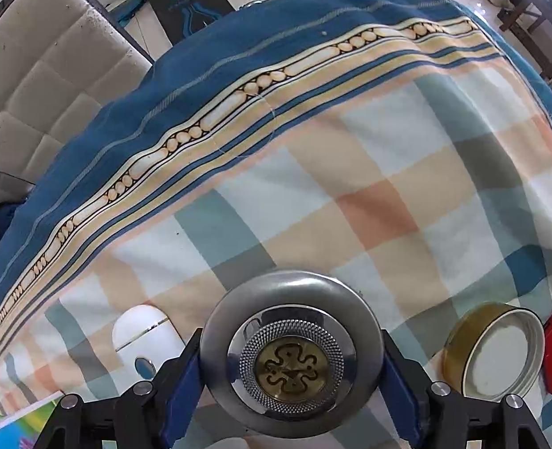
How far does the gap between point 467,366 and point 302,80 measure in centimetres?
17.0

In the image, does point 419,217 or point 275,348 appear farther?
point 419,217

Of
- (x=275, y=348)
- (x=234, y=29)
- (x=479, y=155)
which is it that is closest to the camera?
(x=275, y=348)

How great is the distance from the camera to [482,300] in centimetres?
12.0

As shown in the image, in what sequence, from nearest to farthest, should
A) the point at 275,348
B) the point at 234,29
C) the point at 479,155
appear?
the point at 275,348, the point at 479,155, the point at 234,29

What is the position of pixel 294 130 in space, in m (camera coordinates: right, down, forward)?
(0.009, -0.048, 0.132)

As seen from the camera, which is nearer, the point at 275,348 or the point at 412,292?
the point at 275,348

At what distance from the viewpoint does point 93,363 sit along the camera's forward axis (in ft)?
0.490

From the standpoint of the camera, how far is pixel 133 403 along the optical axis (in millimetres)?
57

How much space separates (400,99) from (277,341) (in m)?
0.127

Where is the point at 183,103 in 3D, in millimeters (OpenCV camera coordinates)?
(-53, -71, 141)

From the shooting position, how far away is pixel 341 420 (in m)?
0.084

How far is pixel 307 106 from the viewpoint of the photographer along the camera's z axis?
129mm

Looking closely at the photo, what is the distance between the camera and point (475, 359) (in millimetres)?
104

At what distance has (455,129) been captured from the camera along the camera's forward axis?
4.52 inches

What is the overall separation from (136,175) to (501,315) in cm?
22.0

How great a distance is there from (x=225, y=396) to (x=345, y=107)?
0.459 feet

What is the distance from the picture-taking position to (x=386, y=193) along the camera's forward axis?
12.7cm

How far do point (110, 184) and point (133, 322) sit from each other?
86 millimetres

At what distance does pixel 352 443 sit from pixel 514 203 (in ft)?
0.569

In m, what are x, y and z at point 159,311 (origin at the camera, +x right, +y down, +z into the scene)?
(-0.067, 0.047, 0.140)

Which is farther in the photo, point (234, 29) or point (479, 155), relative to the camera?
point (234, 29)

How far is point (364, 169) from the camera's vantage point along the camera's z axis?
0.128 meters
